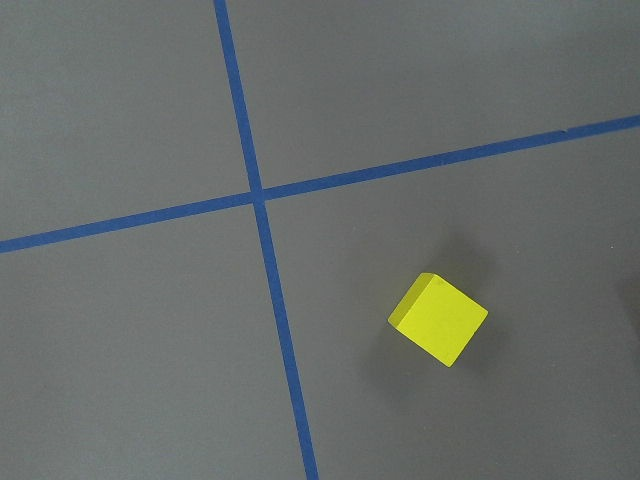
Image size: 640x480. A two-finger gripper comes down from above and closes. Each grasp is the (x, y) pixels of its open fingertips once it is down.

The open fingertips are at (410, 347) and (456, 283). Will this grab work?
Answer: Yes

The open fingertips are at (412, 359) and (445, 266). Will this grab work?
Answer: Yes

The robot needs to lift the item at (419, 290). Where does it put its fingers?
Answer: [[396, 356], [469, 273]]

